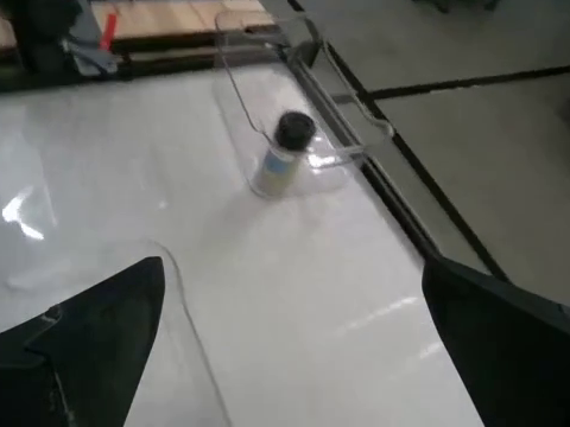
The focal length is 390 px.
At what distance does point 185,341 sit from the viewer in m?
0.379

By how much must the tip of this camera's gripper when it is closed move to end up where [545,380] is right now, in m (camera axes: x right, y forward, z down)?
(0.041, -0.040, 0.011)

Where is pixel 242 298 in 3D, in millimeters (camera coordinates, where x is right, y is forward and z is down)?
(-47, 421, 92)

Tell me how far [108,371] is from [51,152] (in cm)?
45.8

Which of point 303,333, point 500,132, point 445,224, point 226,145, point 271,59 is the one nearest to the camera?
point 303,333

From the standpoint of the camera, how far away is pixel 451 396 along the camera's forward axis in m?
0.431

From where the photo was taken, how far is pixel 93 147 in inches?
18.39

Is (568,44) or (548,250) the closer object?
(548,250)

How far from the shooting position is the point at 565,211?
2.021 meters

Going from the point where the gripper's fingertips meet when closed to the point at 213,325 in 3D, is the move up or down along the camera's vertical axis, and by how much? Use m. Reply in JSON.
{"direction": "down", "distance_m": 0.097}

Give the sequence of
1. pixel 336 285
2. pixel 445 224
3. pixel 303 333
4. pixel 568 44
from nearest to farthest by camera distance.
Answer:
1. pixel 303 333
2. pixel 336 285
3. pixel 445 224
4. pixel 568 44

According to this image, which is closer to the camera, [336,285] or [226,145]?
[336,285]

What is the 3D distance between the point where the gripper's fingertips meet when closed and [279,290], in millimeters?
336

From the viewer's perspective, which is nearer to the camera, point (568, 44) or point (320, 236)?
point (320, 236)

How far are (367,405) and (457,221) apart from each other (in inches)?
60.62

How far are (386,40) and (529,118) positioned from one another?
0.995 meters

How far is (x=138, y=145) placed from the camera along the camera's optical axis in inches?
19.25

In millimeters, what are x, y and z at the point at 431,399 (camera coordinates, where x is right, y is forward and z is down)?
(157, 423, 200)

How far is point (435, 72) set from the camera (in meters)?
2.421

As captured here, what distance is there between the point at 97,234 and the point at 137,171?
0.096 metres

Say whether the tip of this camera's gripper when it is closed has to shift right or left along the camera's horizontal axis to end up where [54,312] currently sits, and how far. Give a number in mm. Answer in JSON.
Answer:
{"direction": "left", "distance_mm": 49}

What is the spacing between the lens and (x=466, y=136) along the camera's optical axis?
214.1cm

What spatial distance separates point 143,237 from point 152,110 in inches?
7.89

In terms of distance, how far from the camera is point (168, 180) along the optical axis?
473 millimetres

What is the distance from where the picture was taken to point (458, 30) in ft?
9.303

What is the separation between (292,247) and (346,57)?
203.6cm

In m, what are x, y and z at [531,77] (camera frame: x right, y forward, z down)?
(1.702, 2.742, -0.942)
